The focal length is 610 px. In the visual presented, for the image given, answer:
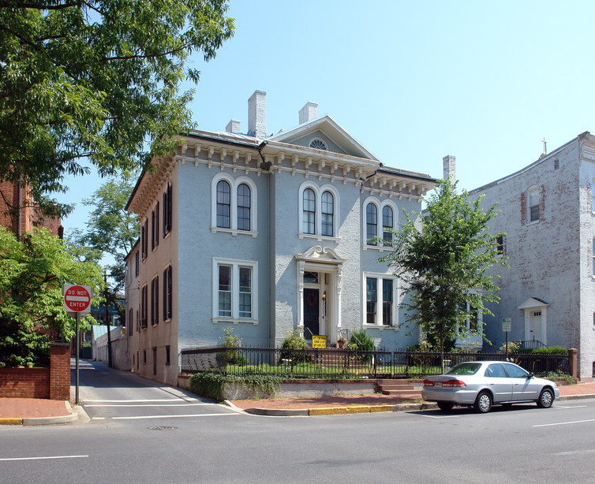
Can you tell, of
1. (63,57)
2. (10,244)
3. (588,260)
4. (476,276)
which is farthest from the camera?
(588,260)

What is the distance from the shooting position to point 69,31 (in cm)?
1372

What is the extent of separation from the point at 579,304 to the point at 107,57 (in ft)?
80.3

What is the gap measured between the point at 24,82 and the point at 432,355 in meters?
16.5

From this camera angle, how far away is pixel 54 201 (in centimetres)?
1564

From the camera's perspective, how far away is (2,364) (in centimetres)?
1596

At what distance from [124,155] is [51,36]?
3001mm

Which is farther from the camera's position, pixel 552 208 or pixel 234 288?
pixel 552 208

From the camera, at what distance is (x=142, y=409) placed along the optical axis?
16537mm

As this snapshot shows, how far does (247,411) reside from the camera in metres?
16.2

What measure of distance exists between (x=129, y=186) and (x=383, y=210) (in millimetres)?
30331

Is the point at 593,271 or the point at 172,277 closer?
the point at 172,277

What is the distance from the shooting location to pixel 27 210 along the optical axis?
85.3 ft

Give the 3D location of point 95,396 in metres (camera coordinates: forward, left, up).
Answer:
(19.70, 6.54, -5.00)

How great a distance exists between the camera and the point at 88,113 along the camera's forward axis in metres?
12.2

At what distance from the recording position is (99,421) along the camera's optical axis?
45.3 ft

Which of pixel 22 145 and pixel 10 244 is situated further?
pixel 10 244

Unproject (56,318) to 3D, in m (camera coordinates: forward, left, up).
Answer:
(16.51, 6.55, -2.07)

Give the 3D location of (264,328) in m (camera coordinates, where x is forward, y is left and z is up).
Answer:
(24.47, 1.32, -3.48)

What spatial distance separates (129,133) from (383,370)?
1266 cm

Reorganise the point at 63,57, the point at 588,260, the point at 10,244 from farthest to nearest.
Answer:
the point at 588,260, the point at 10,244, the point at 63,57

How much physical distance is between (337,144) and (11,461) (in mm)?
20716

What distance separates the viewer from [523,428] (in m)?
12.6
